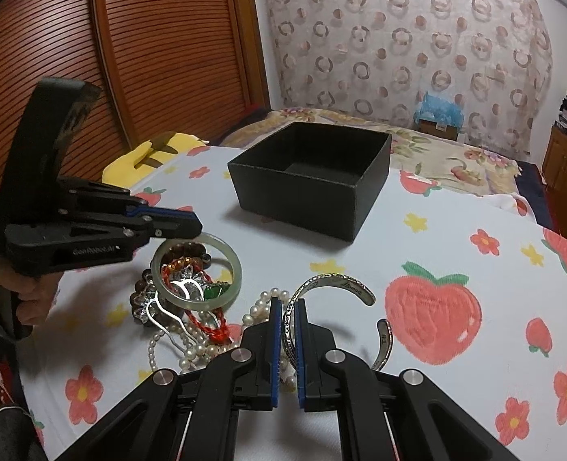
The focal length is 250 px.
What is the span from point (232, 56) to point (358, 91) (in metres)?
1.152

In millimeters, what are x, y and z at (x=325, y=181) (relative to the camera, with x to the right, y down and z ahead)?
(31, -37, 183)

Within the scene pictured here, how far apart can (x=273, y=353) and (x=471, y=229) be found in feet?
0.755

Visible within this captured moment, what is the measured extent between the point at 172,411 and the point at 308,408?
1.57 inches

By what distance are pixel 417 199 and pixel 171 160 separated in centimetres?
42.4

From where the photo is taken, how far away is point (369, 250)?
201 millimetres

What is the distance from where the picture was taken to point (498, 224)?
0.196 meters

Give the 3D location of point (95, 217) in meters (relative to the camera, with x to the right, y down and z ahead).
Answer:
(-0.115, -0.010, 0.122)

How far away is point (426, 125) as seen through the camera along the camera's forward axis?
143.8cm

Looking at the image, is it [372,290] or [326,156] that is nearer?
[372,290]

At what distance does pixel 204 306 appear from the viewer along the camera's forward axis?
0.527 feet

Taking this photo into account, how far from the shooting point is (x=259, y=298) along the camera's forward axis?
182mm

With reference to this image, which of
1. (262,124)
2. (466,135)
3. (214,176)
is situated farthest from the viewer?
(466,135)

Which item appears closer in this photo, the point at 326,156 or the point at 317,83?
the point at 326,156

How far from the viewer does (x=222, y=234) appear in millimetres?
244

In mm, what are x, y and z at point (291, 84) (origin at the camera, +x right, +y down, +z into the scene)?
(69, -1340, 2019)

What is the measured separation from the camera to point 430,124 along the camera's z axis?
1432 millimetres

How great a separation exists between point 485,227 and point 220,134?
1.193m

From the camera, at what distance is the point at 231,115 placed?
1189 millimetres

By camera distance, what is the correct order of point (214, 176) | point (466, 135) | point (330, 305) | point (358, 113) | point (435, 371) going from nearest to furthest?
1. point (435, 371)
2. point (330, 305)
3. point (214, 176)
4. point (466, 135)
5. point (358, 113)

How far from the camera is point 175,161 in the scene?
42.7cm

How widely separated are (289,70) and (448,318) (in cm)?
233.8
